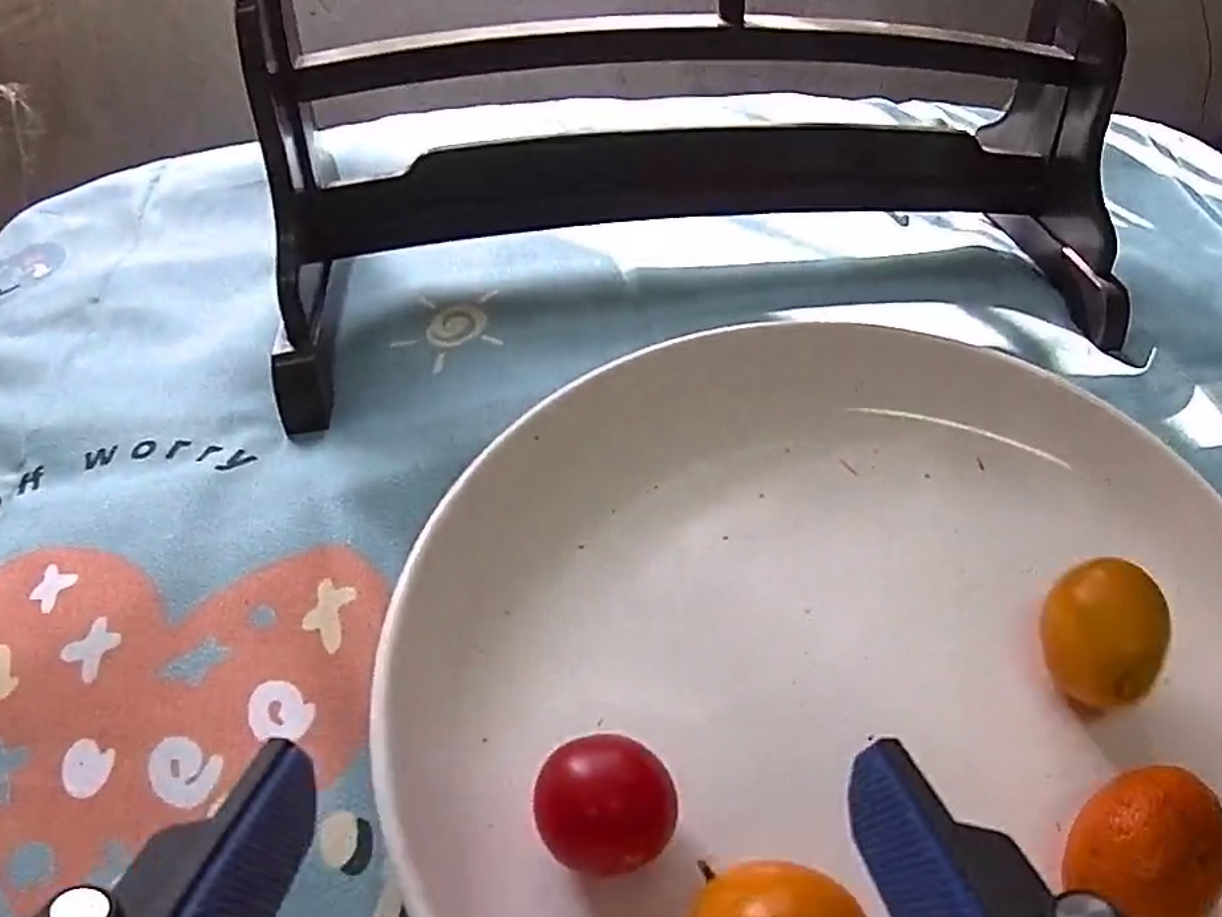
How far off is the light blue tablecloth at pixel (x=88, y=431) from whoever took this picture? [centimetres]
About 27.5 centimetres from the camera.

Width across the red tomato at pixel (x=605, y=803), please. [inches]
Best guess: 1.2 inches.

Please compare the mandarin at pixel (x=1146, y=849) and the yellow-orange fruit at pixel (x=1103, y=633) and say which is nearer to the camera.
The mandarin is in front.

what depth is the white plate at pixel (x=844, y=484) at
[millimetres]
The camera is 246 millimetres from the white plate at pixel (x=844, y=484).

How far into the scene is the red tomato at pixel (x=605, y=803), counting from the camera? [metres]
Its depth is about 0.158 metres.

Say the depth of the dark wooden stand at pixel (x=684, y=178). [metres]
Its depth is about 0.308 metres.

